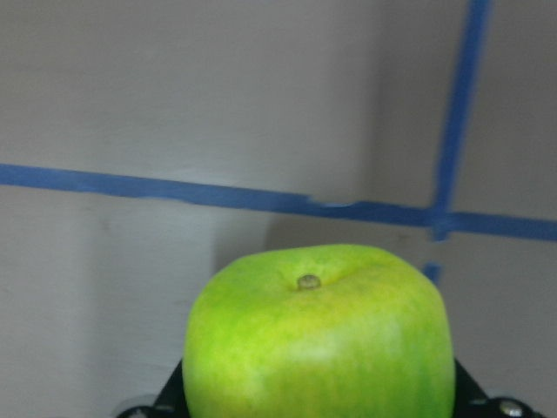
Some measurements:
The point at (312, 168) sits 19.1 cm from the camera.
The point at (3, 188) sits 19.3 cm from the camera.
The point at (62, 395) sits 21.0 cm from the camera.
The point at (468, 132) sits 18.9 cm from the camera.
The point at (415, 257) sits 19.8 cm from the camera.
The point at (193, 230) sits 19.6 cm from the camera.
